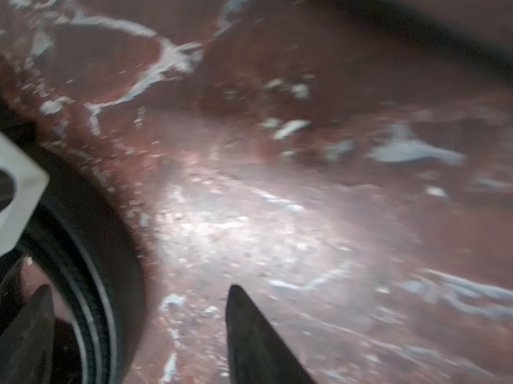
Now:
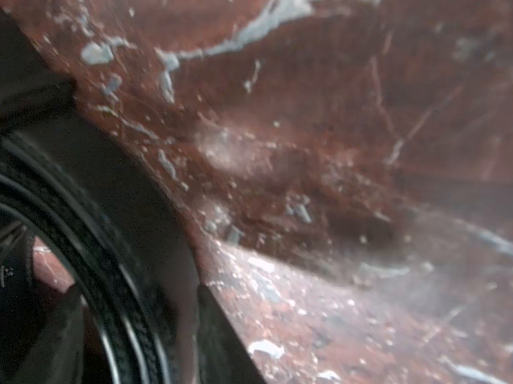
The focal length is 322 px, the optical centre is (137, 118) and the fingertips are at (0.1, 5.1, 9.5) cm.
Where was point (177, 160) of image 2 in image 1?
[105, 172]
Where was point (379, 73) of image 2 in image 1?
[198, 110]
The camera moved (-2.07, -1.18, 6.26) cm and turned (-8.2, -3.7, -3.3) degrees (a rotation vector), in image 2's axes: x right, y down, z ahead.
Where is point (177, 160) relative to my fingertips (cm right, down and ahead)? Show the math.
Match in image 1: (105, 172)
Lens distortion: small
Corrected for the turn = (105, 172) rotated by (8.2, 3.7, 3.3) degrees = (125, 124)
Parallax in x = 125 - 177 = -52 px
Pixels from centre = 125 - 137 = -12 px
Depth = (focal length * move right - pixels from centre * move ahead) / parallax = (322 * (-2.07) - (-12) * 6.26) / (-52) = (-666.54 - (-75.12)) / (-52) = -591.42 / (-52) = 11.4 cm
Right of the camera = (x - centre x) * depth / focal length = (177 - 137) * 11.4 / 322 = 1.4 cm
Down from the camera = (y - centre y) * depth / focal length = (160 - 118) * 11.4 / 322 = 1.5 cm
From the fingertips = (right, down, depth) - fingertips = (1.4, 1.5, 11.4) - (0.1, 5.1, 9.5) = (1.3, -3.6, 1.9) cm
Would the fingertips close on that exact spot? no
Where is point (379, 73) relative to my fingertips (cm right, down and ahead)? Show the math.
Match in image 1: (198, 110)
Lens distortion: small
Corrected for the turn = (198, 110) rotated by (8.2, 3.7, 3.3) degrees = (223, 67)
Parallax in x = 223 - 379 = -156 px
Pixels from centre = 223 - 137 = 86 px
Depth = (focal length * move right - pixels from centre * move ahead) / parallax = (322 * (-2.07) - 86 * 6.26) / (-156) = (-666.54 - 538.36) / (-156) = -1204.9 / (-156) = 7.7 cm
Right of the camera = (x - centre x) * depth / focal length = (379 - 137) * 7.7 / 322 = 5.8 cm
Down from the camera = (y - centre y) * depth / focal length = (73 - 118) * 7.7 / 322 = -1.1 cm
From the fingertips = (right, down, depth) - fingertips = (5.8, -1.1, 7.7) - (0.1, 5.1, 9.5) = (5.7, -6.2, -1.8) cm
Would the fingertips close on that exact spot? no
